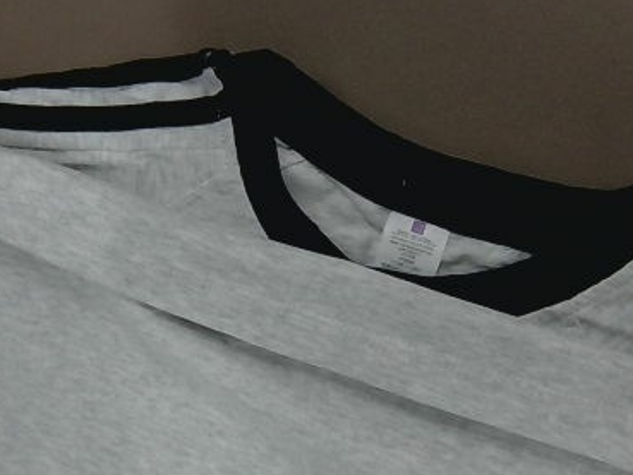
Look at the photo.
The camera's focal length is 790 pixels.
1. The spot at pixel <620, 427> is how far from the camera (cm)?
29.5 centimeters
2. Camera distance of the spot at pixel <575, 83> (cm)?
31.2 centimeters
3. Is the spot at pixel <223, 122> less than 20 centimeters away from where the picture was taken?
No
4. depth of the spot at pixel <560, 414>
In cm, please.
30.0 centimeters
5. Say how far the spot at pixel <620, 427> is from the spot at pixel <560, 414>. In cm, please.
2.2 centimeters
6. How much distance separates the camera from the spot at pixel <141, 84> (cm)?
35.0 centimeters
7. Tell me the distance between the spot at pixel <141, 84> and the spot at pixel <575, 83>. In cm, please.
18.2 centimeters
8. Let me know whether the spot at pixel <175, 139> is farther from the camera than 60 centimeters.
No
